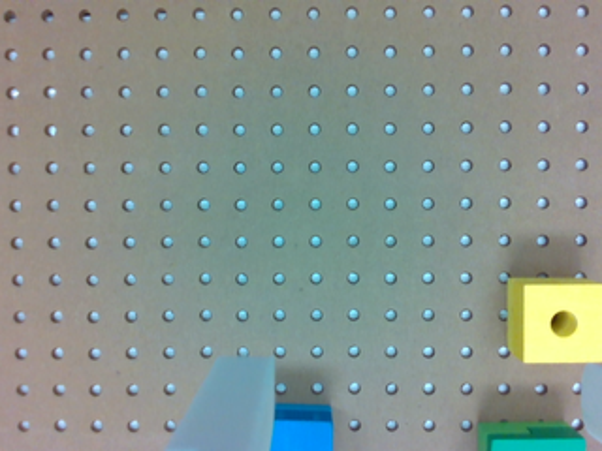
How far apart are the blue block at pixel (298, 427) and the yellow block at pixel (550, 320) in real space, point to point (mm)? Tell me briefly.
Around 171 mm, point to point.
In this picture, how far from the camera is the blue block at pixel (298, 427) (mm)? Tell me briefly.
About 366 mm from the camera.
